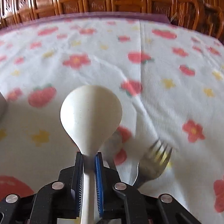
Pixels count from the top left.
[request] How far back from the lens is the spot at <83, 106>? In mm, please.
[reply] approx. 109 millimetres
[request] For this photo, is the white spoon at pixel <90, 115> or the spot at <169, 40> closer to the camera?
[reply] the white spoon at pixel <90, 115>
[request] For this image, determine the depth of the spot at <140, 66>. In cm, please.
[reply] approx. 26.2 centimetres
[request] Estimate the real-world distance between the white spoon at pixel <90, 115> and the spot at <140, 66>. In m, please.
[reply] approx. 0.190 metres
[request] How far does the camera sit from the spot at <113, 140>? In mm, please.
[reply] approx. 161 millimetres
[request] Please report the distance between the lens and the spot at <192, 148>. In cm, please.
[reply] approx. 16.0 centimetres
